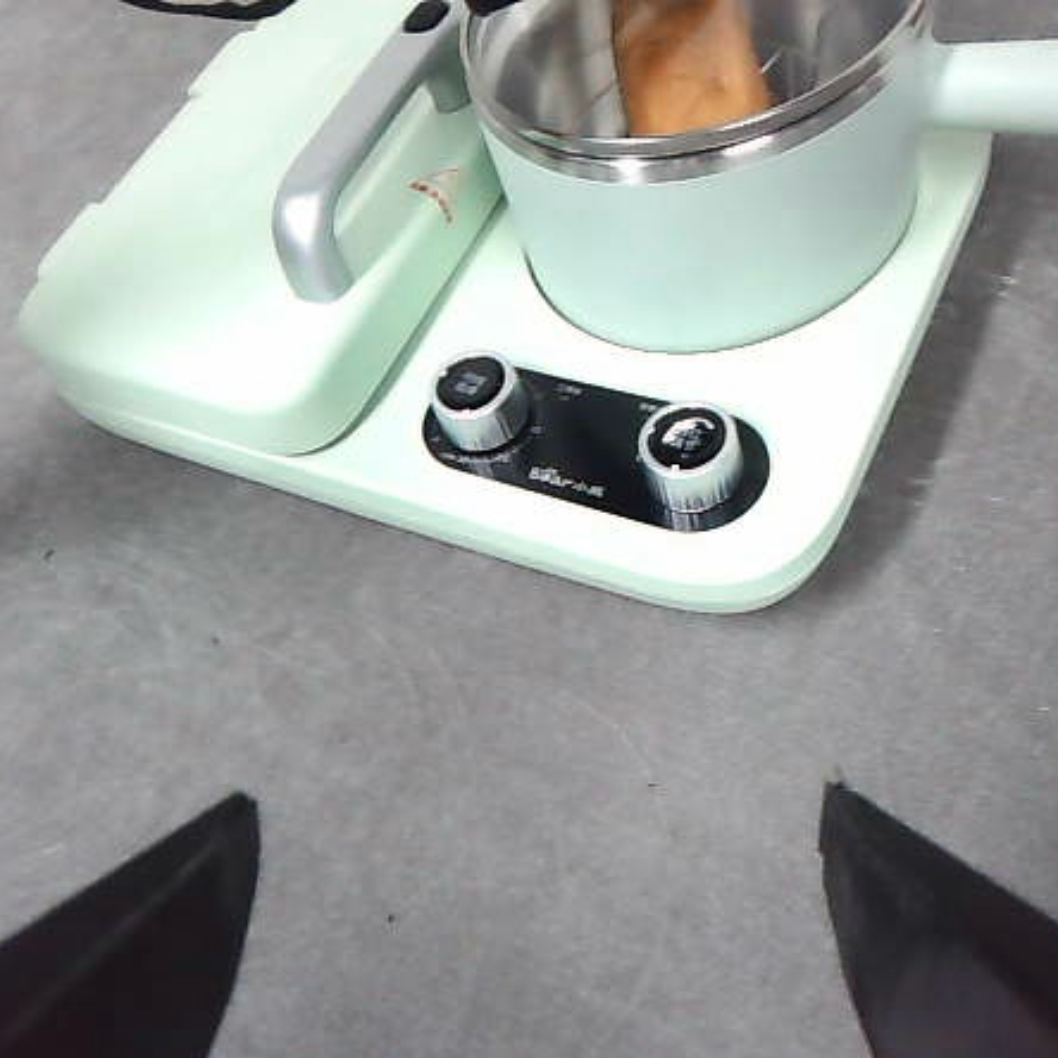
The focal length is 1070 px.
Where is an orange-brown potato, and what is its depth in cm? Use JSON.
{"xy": [694, 60], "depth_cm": 35.9}
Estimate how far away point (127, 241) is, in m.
0.466
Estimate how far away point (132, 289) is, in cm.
44.9
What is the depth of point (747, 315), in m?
0.383
